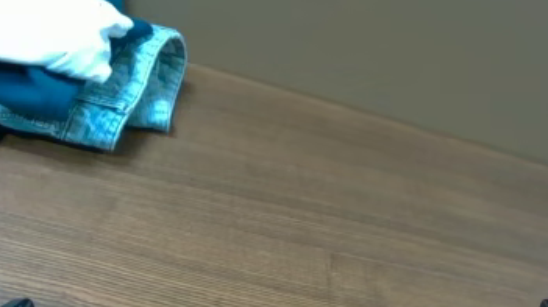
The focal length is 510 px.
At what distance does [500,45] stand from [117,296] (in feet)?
1.612

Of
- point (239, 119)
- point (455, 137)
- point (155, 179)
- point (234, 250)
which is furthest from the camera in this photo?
point (455, 137)

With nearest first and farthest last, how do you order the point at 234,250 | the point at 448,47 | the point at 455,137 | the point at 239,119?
the point at 234,250 → the point at 239,119 → the point at 448,47 → the point at 455,137

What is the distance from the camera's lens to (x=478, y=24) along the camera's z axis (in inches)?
22.01

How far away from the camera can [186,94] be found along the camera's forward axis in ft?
1.768

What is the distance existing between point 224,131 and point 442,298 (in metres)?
0.247

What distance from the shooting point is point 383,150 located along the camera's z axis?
0.560 m

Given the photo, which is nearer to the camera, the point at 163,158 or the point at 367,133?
the point at 163,158

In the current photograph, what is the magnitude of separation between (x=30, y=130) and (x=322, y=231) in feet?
0.783

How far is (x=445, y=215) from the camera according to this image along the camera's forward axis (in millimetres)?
482

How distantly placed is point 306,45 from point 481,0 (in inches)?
7.83

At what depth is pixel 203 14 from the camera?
0.573 metres

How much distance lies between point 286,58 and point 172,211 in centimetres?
28.4

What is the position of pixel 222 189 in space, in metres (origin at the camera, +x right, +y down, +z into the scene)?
(-0.042, 0.029, 0.418)

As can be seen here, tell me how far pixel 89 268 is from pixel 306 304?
0.457 feet

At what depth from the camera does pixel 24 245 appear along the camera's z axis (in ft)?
1.027

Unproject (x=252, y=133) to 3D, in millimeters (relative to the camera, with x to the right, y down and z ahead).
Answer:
(-21, -20, 510)

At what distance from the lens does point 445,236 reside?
453 millimetres

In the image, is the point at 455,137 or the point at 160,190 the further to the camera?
the point at 455,137

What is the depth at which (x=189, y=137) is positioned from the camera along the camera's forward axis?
46.9cm

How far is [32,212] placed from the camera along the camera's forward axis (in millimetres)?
337

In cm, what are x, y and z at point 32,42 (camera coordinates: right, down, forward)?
(-17.4, -8.0, 36.8)

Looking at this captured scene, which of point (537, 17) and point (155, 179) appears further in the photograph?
point (537, 17)
